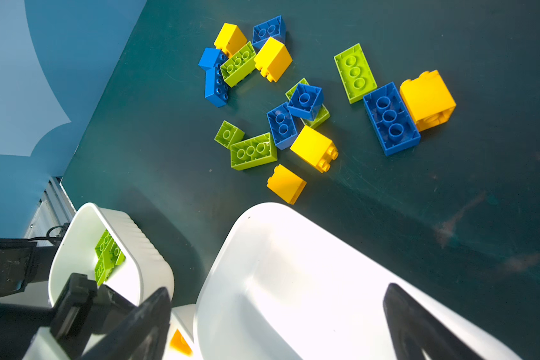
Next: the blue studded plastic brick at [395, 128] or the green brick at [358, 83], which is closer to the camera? That's the blue studded plastic brick.
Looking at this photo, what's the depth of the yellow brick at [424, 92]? About 199 millimeters.
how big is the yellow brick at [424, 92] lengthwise I'd put the yellow brick at [424, 92] at 49 millimeters.
